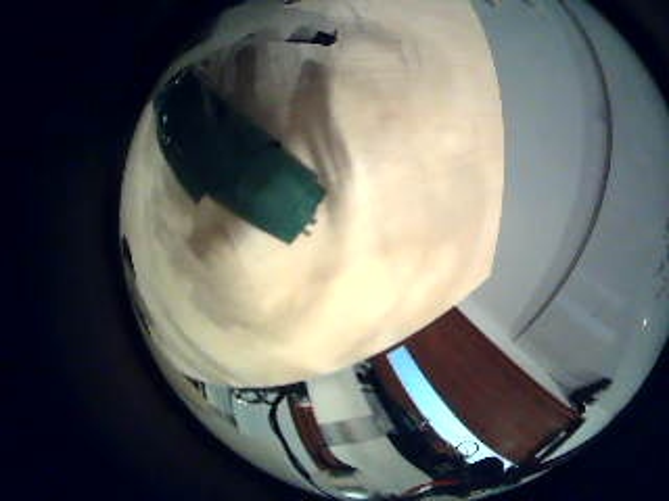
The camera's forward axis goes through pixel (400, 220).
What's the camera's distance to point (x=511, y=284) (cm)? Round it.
It's about 80 cm away.

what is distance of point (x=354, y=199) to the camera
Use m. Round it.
Roughly 0.10 m from the viewpoint.

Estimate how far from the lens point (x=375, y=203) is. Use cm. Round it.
Its depth is about 11 cm.

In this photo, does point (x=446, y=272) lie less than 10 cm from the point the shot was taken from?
No

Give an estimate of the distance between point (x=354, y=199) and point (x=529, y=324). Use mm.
About 1293 mm apart.

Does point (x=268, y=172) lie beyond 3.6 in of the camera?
No

